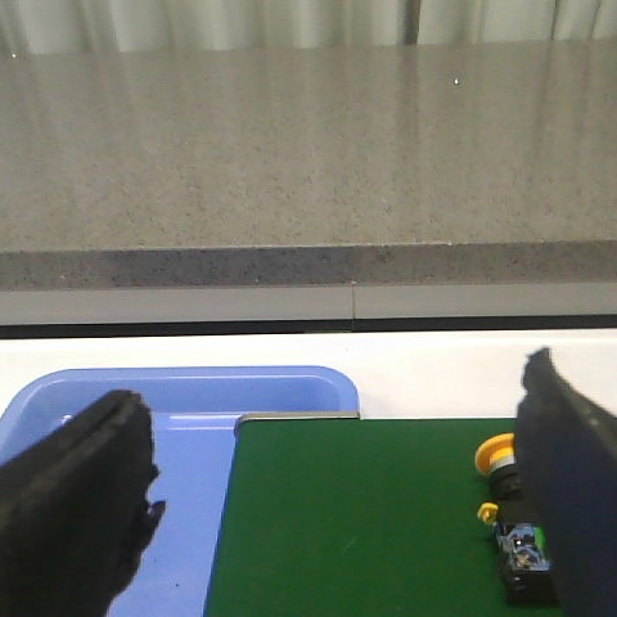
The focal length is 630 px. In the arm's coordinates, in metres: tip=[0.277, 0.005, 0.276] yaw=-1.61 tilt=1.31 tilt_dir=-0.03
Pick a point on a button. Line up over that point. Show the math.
Button: pixel (487, 513)
Going straight down, the gripper lands: below the picture
Error right in the picture ≈ 0.083 m
Error up in the picture ≈ 0.128 m
Picture right, in the arm's axes = (cos(yaw), sin(yaw)) = (cos(-1.61), sin(-1.61)) = (-0.039, -0.999)
Picture up, in the arm's axes = (-sin(yaw), cos(yaw)) = (0.999, -0.039)
Move = error right * picture right + error up * picture up = 0.083 * (-0.039, -0.999) + 0.128 * (0.999, -0.039) = (0.125, -0.088) m
New position = tip + move = (0.277, 0.005) + (0.125, -0.088) = (0.402, -0.083) m
Length of the move = sqrt(0.125^2 + (-0.088)^2) = 0.153 m
Lined up before moving (within 0.02 m)? 0.153 >= 0.02, so no
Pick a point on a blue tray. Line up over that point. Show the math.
Blue tray: pixel (198, 426)
Going straight down, the gripper lands: below the picture
Error right in the picture ≈ -0.101 m
Error up in the picture ≈ 0.254 m
Picture right, in the arm's axes = (cos(yaw), sin(yaw)) = (cos(-1.61), sin(-1.61)) = (-0.039, -0.999)
Picture up, in the arm's axes = (-sin(yaw), cos(yaw)) = (0.999, -0.039)
Move = error right * picture right + error up * picture up = -0.101 * (-0.039, -0.999) + 0.254 * (0.999, -0.039) = (0.258, 0.091) m
New position = tip + move = (0.277, 0.005) + (0.258, 0.091) = (0.535, 0.096) m
Length of the move = sqrt(0.258^2 + 0.091^2) = 0.274 m
Lined up before moving (within 0.02 m)? 0.274 >= 0.02, so no
